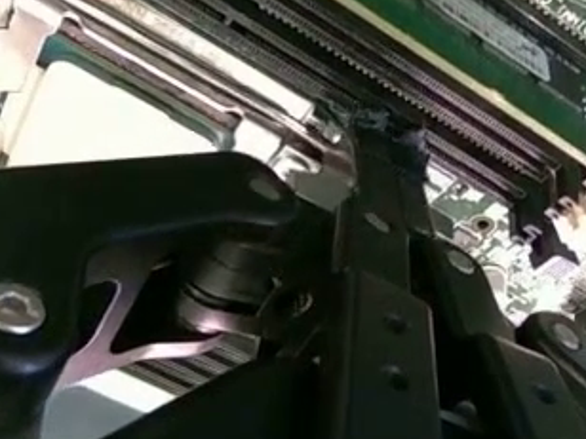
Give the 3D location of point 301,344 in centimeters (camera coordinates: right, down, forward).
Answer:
(0.1, 1.6, 9.5)

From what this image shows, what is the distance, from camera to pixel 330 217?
123 mm

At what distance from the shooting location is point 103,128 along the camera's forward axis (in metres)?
0.160

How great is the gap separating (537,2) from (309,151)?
0.178 feet

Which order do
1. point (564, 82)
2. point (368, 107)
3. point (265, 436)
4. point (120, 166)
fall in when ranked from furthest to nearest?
point (368, 107) → point (564, 82) → point (120, 166) → point (265, 436)

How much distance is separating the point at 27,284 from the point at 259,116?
0.086 m

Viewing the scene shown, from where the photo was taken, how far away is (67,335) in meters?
0.075

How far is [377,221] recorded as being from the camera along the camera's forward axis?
0.384ft

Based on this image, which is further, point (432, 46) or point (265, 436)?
point (432, 46)

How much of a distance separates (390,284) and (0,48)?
9.8cm

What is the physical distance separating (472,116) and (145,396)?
146 mm

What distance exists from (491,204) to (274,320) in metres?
0.078

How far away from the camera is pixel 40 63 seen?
152 mm

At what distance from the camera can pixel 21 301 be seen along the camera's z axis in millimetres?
75

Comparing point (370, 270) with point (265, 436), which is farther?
point (370, 270)

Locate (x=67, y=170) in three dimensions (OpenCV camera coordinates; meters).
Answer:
(-0.028, -0.006, 0.096)

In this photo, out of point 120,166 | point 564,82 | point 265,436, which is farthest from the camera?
point 564,82

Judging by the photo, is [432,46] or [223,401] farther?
[432,46]

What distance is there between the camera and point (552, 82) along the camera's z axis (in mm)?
120

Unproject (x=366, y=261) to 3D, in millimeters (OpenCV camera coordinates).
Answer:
(10, 6, 105)

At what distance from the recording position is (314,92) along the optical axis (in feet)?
0.495

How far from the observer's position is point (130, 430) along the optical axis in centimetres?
7.1

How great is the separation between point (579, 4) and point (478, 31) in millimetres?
28
